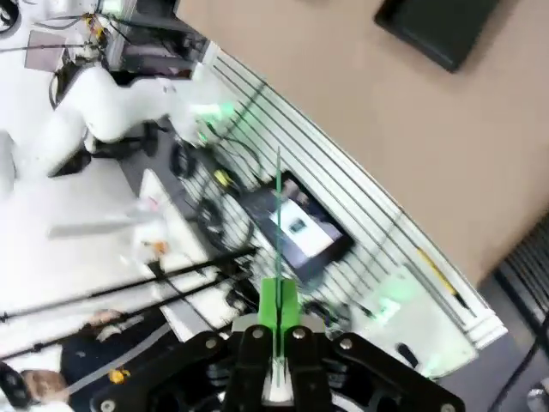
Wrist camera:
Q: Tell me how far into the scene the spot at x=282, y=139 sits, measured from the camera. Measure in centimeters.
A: 72.6 centimeters
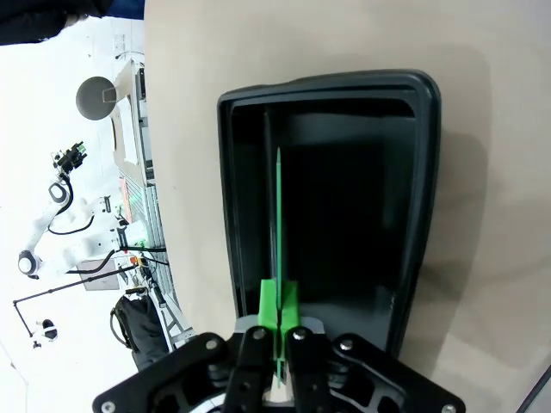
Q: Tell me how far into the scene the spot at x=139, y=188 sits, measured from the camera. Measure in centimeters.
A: 144.5 centimeters
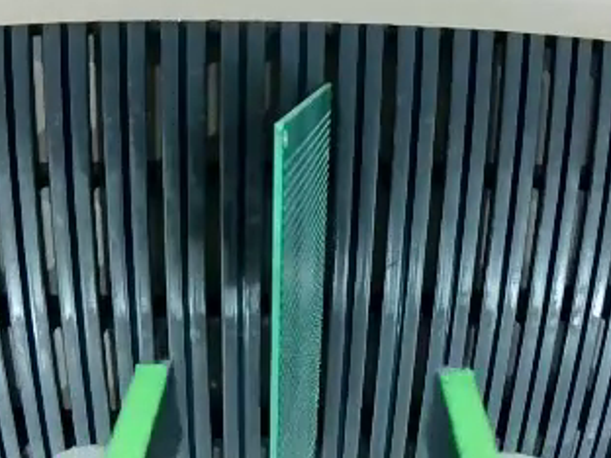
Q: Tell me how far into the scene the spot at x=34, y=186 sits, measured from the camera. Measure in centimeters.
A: 18.6 centimeters
